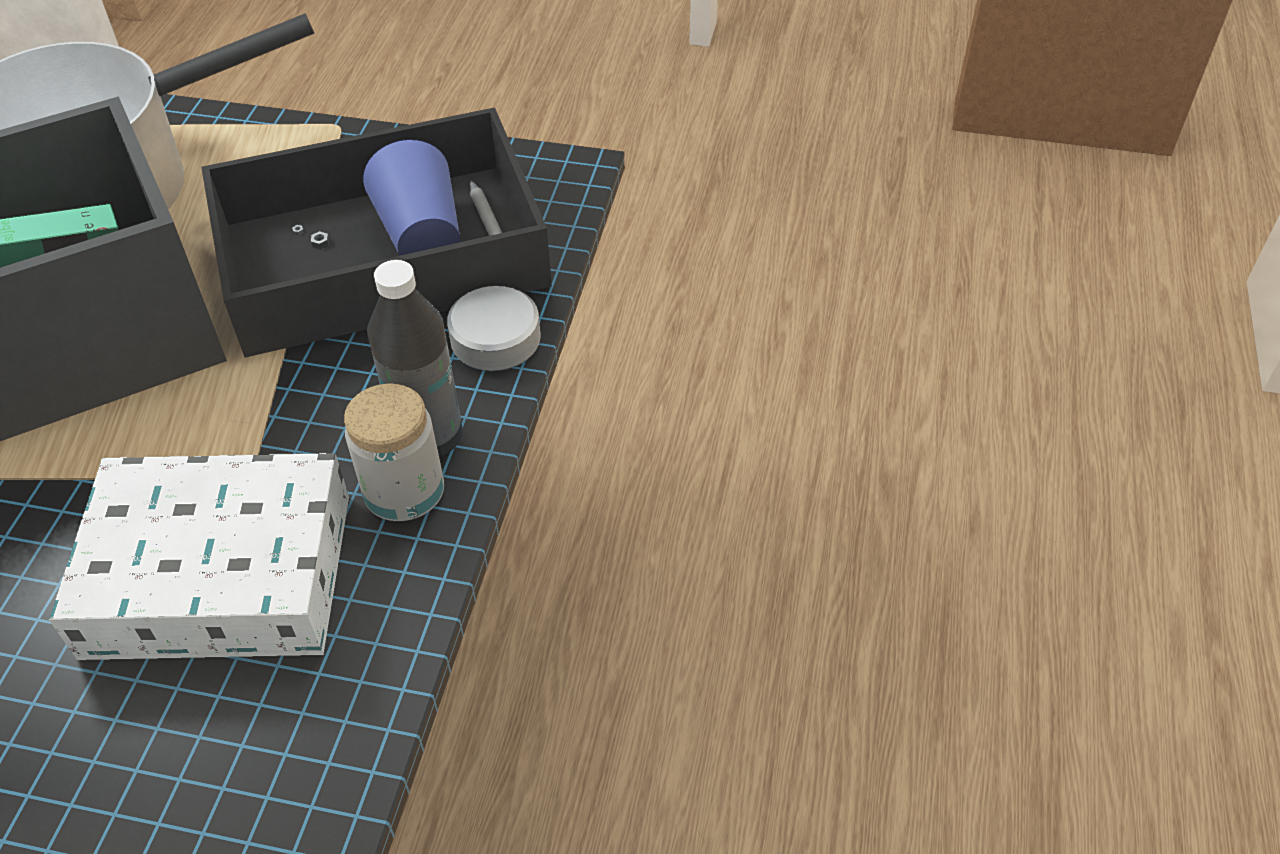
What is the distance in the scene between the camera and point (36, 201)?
3.861ft

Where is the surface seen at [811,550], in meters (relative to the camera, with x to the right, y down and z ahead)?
(0.264, 0.190, 1.924)

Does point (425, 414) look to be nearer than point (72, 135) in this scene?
Yes

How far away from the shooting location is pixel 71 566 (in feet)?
3.13

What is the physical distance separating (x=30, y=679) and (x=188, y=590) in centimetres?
14.9

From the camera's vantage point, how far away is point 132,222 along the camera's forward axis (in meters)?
1.24

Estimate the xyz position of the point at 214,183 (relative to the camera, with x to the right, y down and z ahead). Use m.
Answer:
(-0.426, -0.244, 1.250)

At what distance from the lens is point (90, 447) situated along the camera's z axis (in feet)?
3.63

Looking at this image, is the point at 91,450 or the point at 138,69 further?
the point at 138,69

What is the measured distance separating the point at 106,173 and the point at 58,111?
9.10 inches

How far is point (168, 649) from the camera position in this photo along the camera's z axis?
96.2 centimetres

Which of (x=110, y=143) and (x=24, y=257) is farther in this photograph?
(x=110, y=143)

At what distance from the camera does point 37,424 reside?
1.12 m

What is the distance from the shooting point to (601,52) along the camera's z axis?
2.79 m

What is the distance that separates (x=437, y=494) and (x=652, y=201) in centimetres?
150.3

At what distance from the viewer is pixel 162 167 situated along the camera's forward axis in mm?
1286

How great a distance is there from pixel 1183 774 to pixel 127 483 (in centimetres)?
139.7

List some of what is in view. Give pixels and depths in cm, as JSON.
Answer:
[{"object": "nut", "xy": [317, 241], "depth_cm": 126.2}, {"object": "cup", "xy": [413, 196], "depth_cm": 119.9}]
